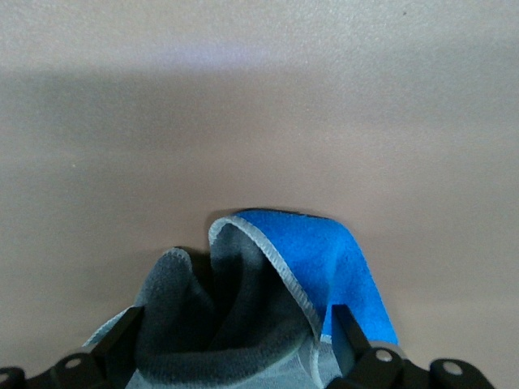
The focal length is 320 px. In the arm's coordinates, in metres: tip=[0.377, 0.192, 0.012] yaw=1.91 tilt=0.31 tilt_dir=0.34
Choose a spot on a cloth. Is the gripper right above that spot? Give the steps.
Cloth: pixel (258, 332)
Where the gripper would land: (240, 309)
Gap right in the picture ≈ 0.009 m
Gap up in the picture ≈ 0.008 m, ignoring height (the point only appears below the landing spot because of the viewpoint)
Picture right, in the arm's axes = (cos(yaw), sin(yaw)) = (cos(1.91), sin(1.91)) = (-0.333, 0.943)
Picture up, in the arm's axes = (-sin(yaw), cos(yaw)) = (-0.943, -0.333)
Move = gap right · picture right + gap up · picture up = 0.009 · (-0.333, 0.943) + 0.008 · (-0.943, -0.333) = (-0.011, 0.006) m
Goal = tip + move = (0.377, 0.192) + (-0.011, 0.006) = (0.366, 0.198) m
Distance to move = √((-0.011)² + 0.006²) = 0.013 m
Lined up (within 0.02 m)? 0.013 < 0.02, so yes
